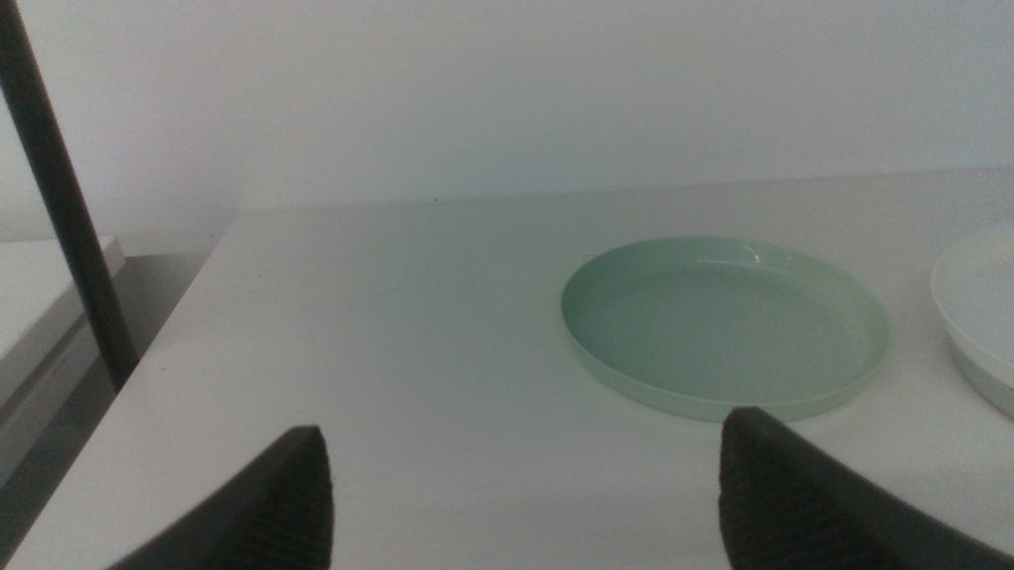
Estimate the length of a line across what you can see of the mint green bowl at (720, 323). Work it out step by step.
Actual size ≈ 17.8 cm
Edges: (569, 329), (888, 329)
Size in pixels = 888 - 569 = 319 px
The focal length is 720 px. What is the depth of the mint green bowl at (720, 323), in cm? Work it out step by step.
Distance from the camera = focal length · actual size / size in pixels = 720 · 17.8 / 319 = 40.2 cm
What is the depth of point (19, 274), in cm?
52.5
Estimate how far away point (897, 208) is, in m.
0.575
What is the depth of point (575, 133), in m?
0.606
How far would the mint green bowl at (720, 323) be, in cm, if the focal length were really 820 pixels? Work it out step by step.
Distance from the camera = focal length · actual size / size in pixels = 820 · 17.8 / 319 = 45.8 cm
